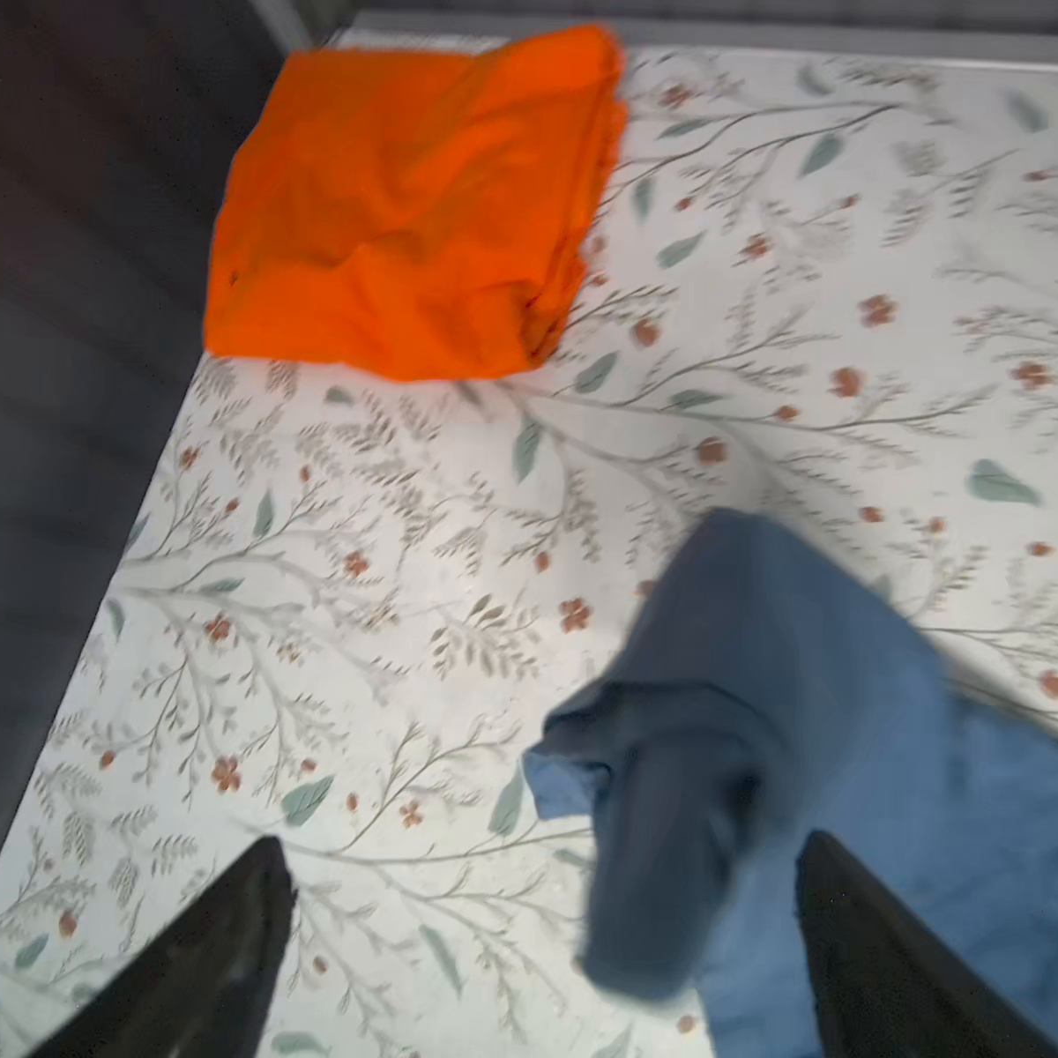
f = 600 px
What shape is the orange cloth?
It is folded into a roughly rectangular shape.
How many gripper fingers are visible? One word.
Two
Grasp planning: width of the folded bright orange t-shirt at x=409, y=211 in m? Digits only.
0.227
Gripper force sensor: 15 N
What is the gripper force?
The gripper force is 15 N.
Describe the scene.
A neatly folded orange cloth and a crumpled blue cloth lie on a white surface with a floral print. The blue cloth is partly bunched up near the dark gripper. Darker areas border the surface at the left and top.
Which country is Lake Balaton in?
Hungary
